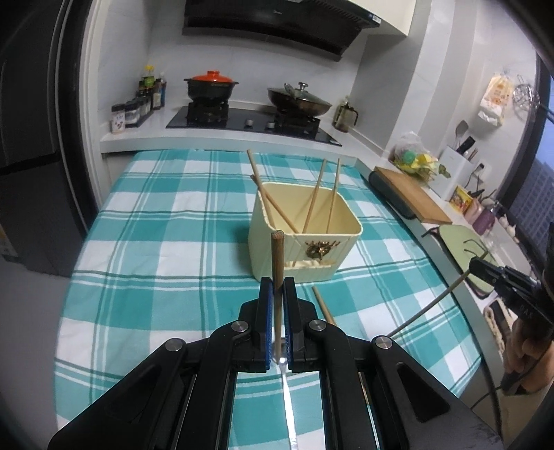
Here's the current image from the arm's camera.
how much behind the spot at pixel column 200, row 309 is the spot at pixel column 119, row 115
Give it in cm. Just the number.
23.9

how much behind the spot at pixel column 200, row 168 is the spot at pixel column 443, row 130
Give it in cm. Just the number.
13.4

how much behind the spot at pixel column 366, row 212 is the spot at pixel column 393, row 143
Give it in cm. Just the number.
30.2

depth from camera for the spot at pixel column 313, row 248
Give it in cm. Just the number.
30.7

Can you measure the spot at pixel column 366, row 212 to the spot at pixel column 393, row 143 (cm)? Just the number.
59.1

